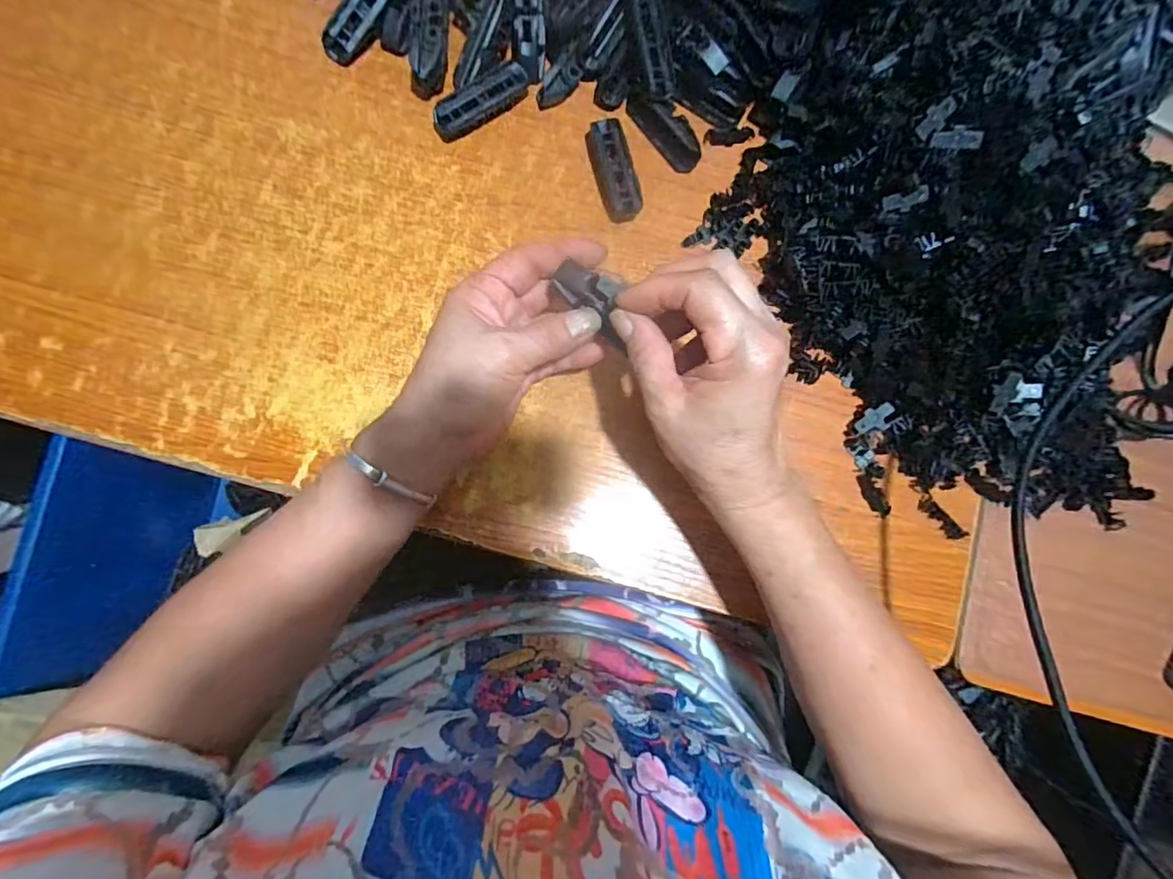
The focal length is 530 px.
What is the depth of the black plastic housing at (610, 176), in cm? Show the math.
Opposite edges: (599, 120), (629, 222)
True size ≈ 7.6 cm
Size in pixels = sqrt((629 - 599)^2 + (222 - 120)^2) = 106 px
Distance from the camera = focal length * true size / size in pixels = 530 * 7.6 / 106 = 38.0 cm
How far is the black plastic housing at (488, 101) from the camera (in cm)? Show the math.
Opposite edges: (434, 129), (527, 74)
True size ≈ 7.7 cm
Size in pixels = sqrt((527 - 434)^2 + (129 - 74)^2) = 108 px
Distance from the camera = focal length * true size / size in pixels = 530 * 7.7 / 108 = 37.8 cm
